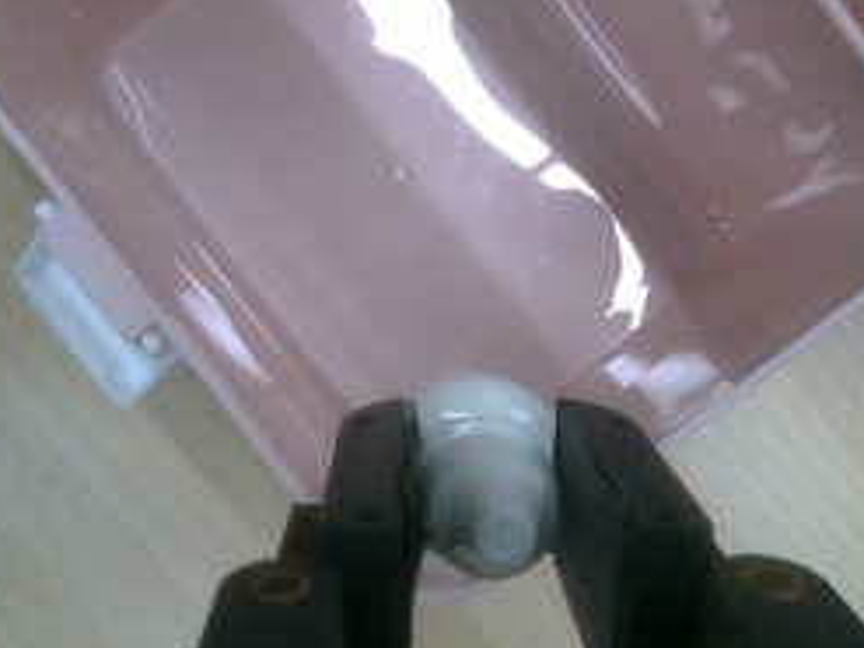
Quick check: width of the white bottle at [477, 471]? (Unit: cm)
1.6

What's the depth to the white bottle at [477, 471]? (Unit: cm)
9.2

